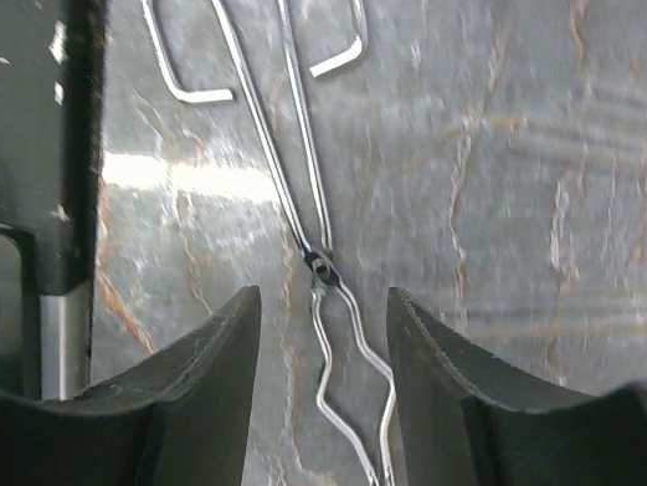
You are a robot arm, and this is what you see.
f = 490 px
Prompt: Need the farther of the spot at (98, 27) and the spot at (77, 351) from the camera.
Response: The spot at (77, 351).

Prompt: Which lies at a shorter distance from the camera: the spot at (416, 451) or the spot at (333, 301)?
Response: The spot at (416, 451).

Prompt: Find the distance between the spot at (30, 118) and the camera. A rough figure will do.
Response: 184 mm.

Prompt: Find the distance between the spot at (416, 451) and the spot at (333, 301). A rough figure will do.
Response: 93 mm.

